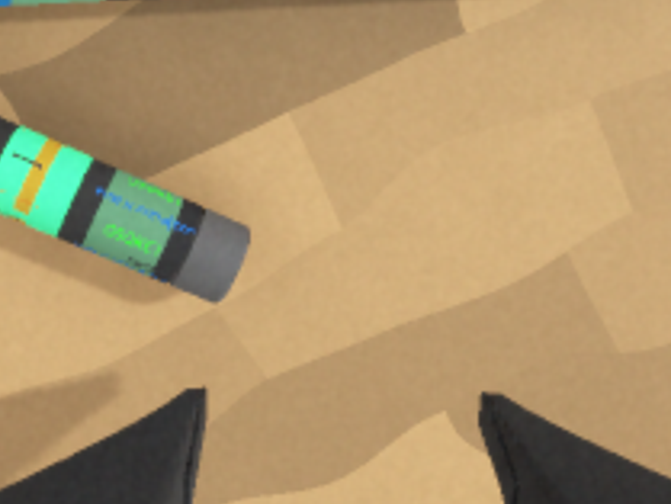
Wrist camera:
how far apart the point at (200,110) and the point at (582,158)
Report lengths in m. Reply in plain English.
The 3D distance between the point at (200,110) and the point at (582,158) comes to 0.086 m.
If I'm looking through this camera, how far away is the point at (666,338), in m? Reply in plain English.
Along the camera's viewing axis, the point at (666,338) is 0.222 m out.
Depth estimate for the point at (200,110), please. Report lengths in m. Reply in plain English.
The distance between the lens and the point at (200,110) is 0.190 m.
